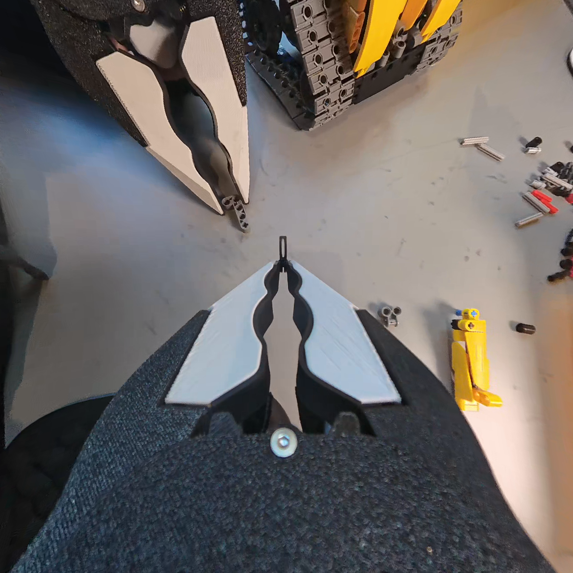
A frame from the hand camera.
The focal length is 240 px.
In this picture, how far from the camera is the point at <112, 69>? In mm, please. It's roughly 128 mm from the lens.
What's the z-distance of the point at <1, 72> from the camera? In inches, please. 8.5 in, roughly.
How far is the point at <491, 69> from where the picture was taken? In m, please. 0.239 m or so.
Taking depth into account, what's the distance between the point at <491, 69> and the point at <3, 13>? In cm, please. It comes to 45.2 cm.
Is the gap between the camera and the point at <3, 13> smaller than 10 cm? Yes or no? No.
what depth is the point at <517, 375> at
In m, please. Close to 0.180 m.
